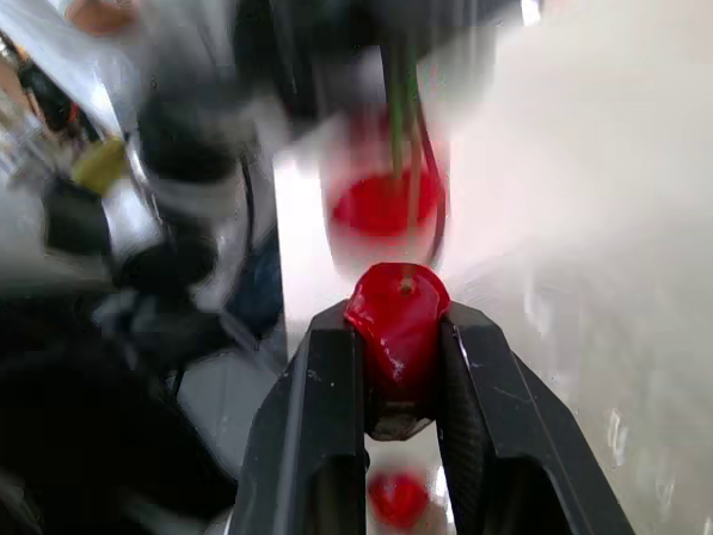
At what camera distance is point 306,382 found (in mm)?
65

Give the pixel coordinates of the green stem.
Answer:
[397, 121]

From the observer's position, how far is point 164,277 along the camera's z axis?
0.305 m

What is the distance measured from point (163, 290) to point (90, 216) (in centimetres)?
6.4

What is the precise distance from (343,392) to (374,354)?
0.014 meters

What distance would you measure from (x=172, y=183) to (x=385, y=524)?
0.216 meters

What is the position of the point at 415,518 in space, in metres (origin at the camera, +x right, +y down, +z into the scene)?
(0.026, 0.112, 0.207)

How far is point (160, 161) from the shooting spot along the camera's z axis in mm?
268

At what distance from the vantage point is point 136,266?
0.296m

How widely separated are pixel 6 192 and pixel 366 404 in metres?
0.298

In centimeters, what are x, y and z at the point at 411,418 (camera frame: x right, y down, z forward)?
(0.9, 2.6, 8.0)

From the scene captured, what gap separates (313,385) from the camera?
0.211ft

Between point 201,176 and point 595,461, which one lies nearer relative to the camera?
point 595,461

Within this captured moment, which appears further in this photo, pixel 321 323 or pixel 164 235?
pixel 164 235

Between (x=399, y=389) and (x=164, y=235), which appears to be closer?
(x=399, y=389)

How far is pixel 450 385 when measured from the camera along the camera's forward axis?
7.5 centimetres

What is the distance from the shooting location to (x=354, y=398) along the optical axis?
0.204ft

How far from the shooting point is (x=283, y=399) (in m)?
0.064
